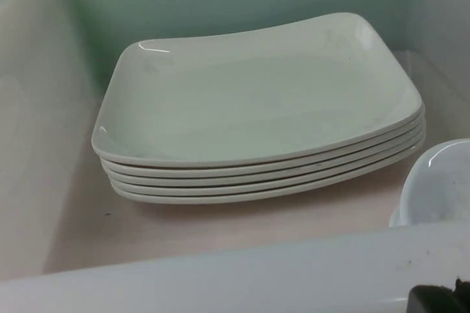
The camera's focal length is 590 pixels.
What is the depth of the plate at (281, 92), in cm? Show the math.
True span ≈ 23.7 cm
Edges: (98, 117), (404, 73)
Span in pixels = √((404 − 98)² + (117 − 73)²) = 309 px
Depth = focal length × true span ÷ span in pixels = 590 × 23.7 ÷ 309 = 45.3 cm
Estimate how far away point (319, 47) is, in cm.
53.9
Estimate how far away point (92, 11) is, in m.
0.578
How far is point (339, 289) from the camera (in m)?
0.139
